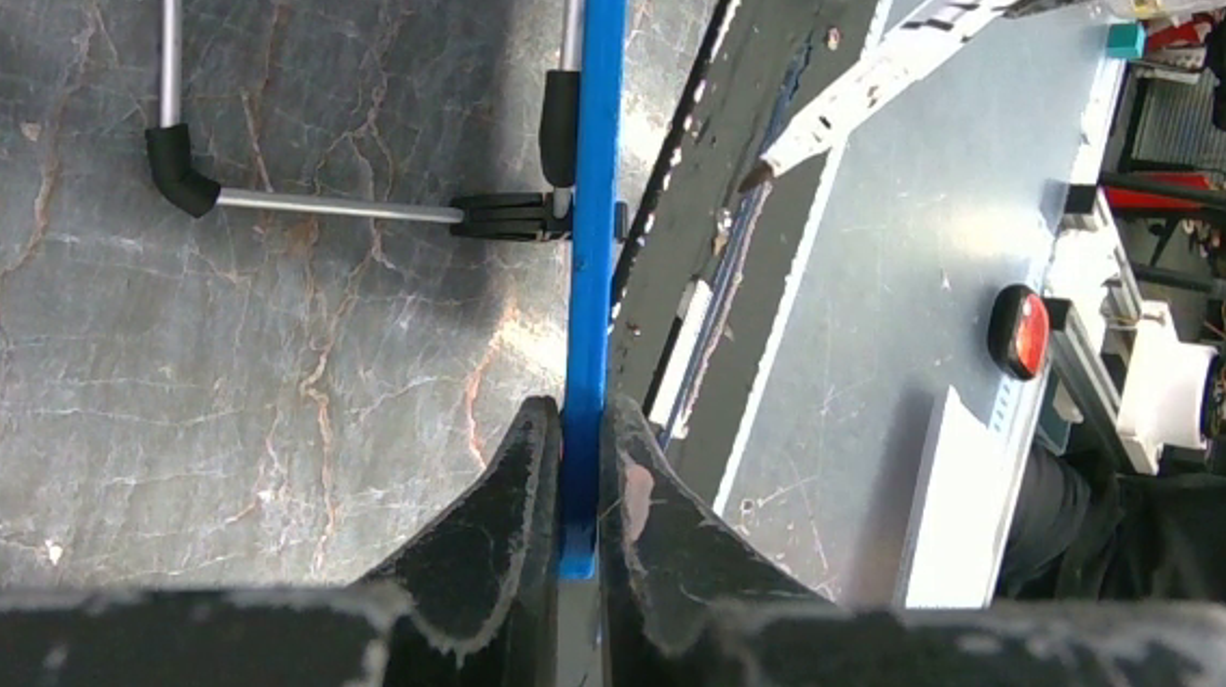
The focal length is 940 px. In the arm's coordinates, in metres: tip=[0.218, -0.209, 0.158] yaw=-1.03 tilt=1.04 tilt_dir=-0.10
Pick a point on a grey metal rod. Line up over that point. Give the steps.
Grey metal rod: pixel (236, 199)
Where the gripper would land: (182, 324)
Gap right in the picture ≈ 0.016 m
Gap up in the picture ≈ 0.033 m
Picture right, in the arm's axes = (cos(yaw), sin(yaw)) = (cos(-1.03), sin(-1.03)) = (0.515, -0.857)
Picture up, in the arm's axes = (-sin(yaw), cos(yaw)) = (0.857, 0.515)
Move = gap right · picture right + gap up · picture up = 0.016 · (0.515, -0.857) + 0.033 · (0.857, 0.515) = (0.037, 0.003) m
New position = tip + move = (0.218, -0.209) + (0.037, 0.003) = (0.255, -0.206) m
Distance to move = √(0.037² + 0.003²) = 0.037 m
Lined up already (within 0.02 m)? 0.037 ≥ 0.02, so no
